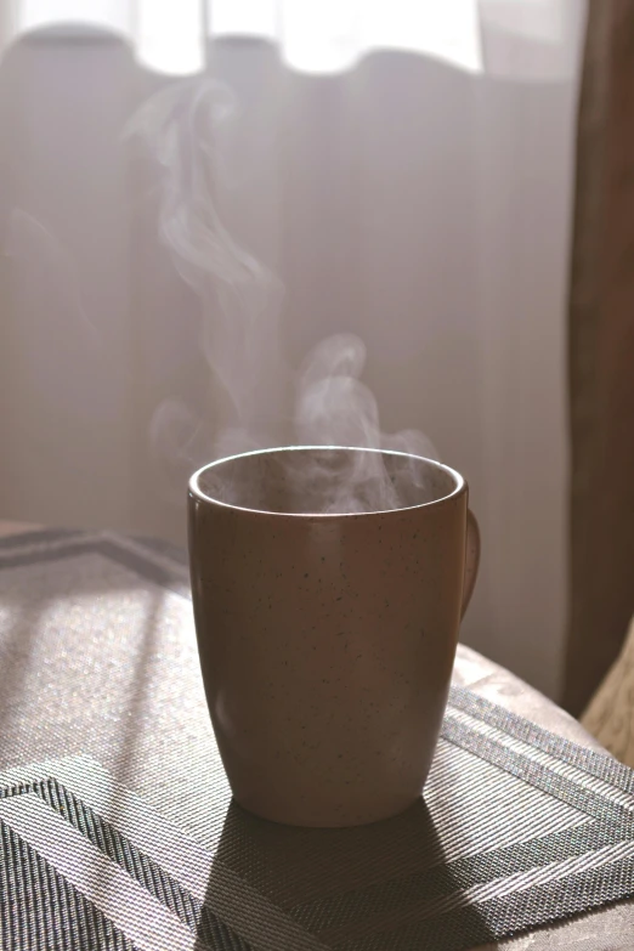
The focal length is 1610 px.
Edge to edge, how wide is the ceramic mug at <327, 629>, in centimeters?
It measures about 8 centimeters.

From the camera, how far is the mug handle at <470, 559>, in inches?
Around 21 inches.

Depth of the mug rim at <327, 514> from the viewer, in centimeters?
49 centimeters.

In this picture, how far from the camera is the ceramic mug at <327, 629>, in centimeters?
It's about 47 centimeters away.

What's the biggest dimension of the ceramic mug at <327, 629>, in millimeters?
It measures roughly 111 millimeters.

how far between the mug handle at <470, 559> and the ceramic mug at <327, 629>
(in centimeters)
About 7 centimeters, straight-line.

